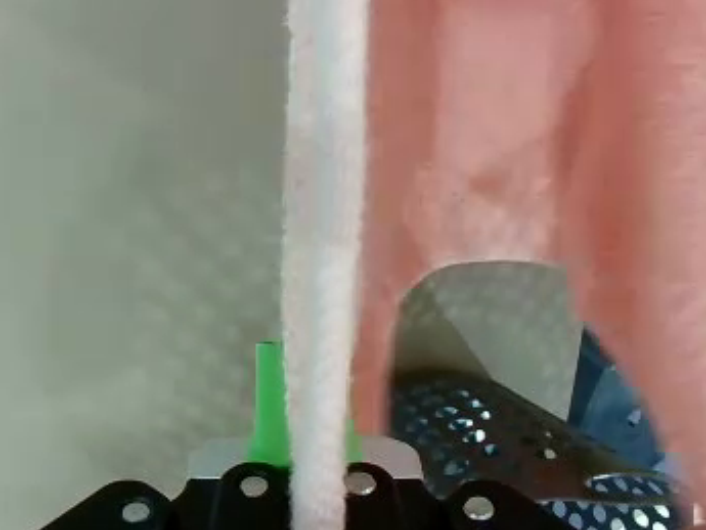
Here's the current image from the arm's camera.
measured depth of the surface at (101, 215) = 44.6 centimeters.
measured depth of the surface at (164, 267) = 46.9 centimeters.
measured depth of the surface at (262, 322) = 50.4 centimeters.
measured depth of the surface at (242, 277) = 48.9 centimeters.
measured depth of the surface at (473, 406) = 48.1 centimeters.
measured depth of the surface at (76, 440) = 48.5 centimeters.
